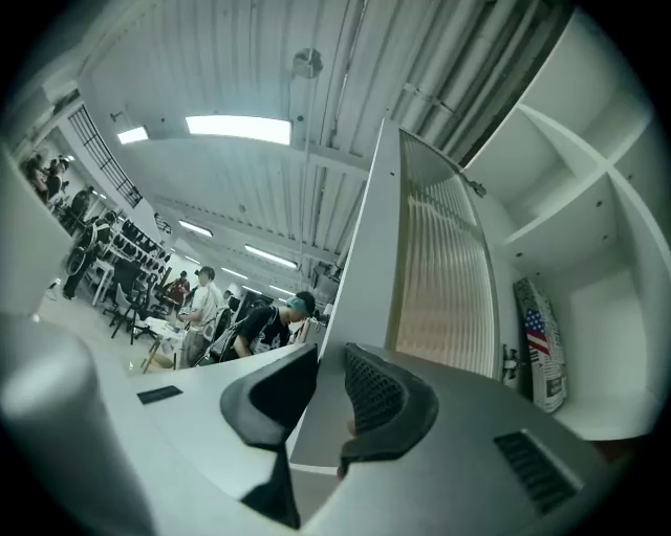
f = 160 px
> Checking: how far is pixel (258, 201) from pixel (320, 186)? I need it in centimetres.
118 cm.
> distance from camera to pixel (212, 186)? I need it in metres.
2.26 m.
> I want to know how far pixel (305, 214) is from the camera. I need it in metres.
2.32 m.
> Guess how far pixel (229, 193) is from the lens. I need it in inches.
91 in.
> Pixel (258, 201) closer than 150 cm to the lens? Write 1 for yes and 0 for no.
0
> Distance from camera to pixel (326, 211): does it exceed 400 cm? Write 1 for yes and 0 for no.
0
